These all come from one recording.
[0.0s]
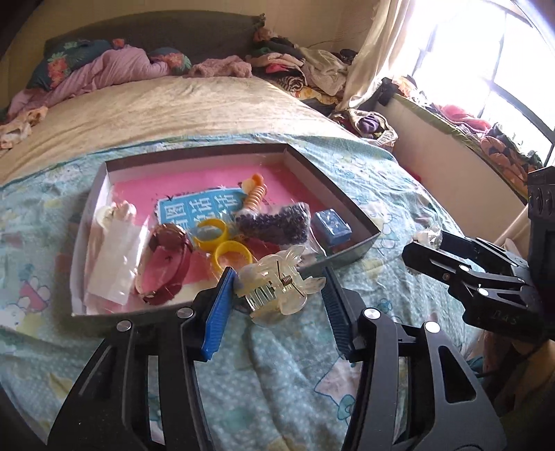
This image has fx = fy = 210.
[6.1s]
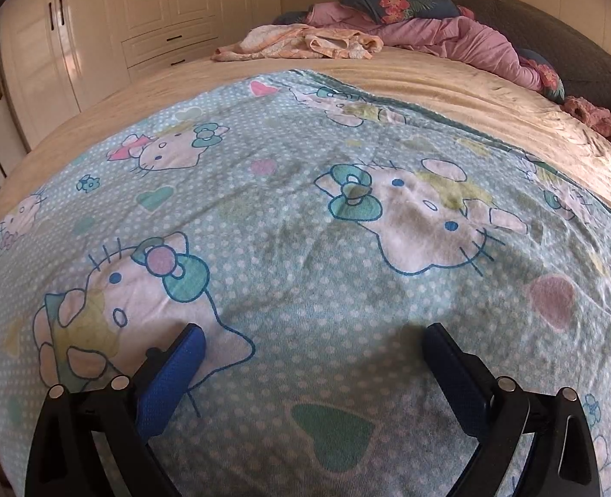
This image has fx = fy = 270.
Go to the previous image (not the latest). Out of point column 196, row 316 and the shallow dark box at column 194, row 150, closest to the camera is point column 196, row 316.
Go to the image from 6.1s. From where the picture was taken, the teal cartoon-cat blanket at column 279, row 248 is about 0.123 m away.
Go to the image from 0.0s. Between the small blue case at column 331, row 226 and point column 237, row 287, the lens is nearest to point column 237, row 287.
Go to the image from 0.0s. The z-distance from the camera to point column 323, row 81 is 1.385 m.
